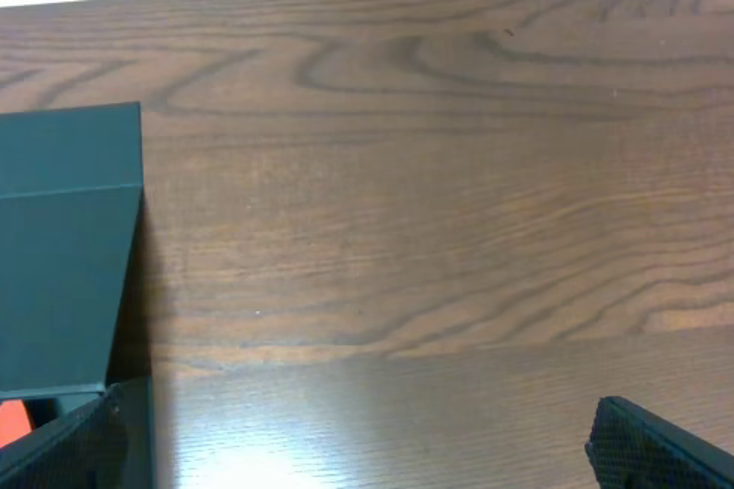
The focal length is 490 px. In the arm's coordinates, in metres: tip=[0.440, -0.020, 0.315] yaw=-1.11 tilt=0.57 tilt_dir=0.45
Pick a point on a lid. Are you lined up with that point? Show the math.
Lid: pixel (5, 271)
Where the gripper would land: (353, 353)
Gap right in the image ≈ -0.282 m
Gap up in the image ≈ 0.063 m
Image right, in the arm's axes = (cos(yaw), sin(yaw)) = (cos(-1.11), sin(-1.11)) = (0.445, -0.896)
Image up, in the arm's axes = (-sin(yaw), cos(yaw)) = (0.896, 0.445)
Move = gap right * image right + gap up * image up = -0.282 * (0.445, -0.896) + 0.063 * (0.896, 0.445) = (-0.069, 0.281) m
New position = tip + move = (0.440, -0.020) + (-0.069, 0.281) = (0.371, 0.261) m
Distance to move = sqrt((-0.069)^2 + 0.281^2) = 0.289 m
Lined up (within 0.02 m)? 0.289 >= 0.02, so no
